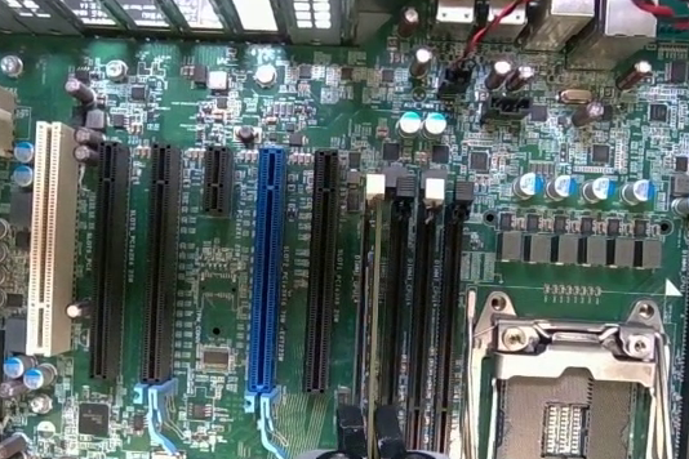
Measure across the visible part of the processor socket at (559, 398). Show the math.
Actual span: about 7.7 cm
Edge pixels: (467, 391), (669, 407)
Apparent span = sqrt((669 - 467)^2 + (407 - 391)^2) = 203 px
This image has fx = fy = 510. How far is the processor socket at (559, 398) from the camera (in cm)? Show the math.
Distance = focal length * actual span / apparent span = 510 * 7.7 / 203 = 19.3 cm
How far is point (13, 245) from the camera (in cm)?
19.7
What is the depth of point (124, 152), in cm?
19.1
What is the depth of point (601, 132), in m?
0.191
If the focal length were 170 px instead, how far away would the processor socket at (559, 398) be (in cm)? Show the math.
Distance = focal length * actual span / apparent span = 170 * 7.7 / 203 = 6.4 cm
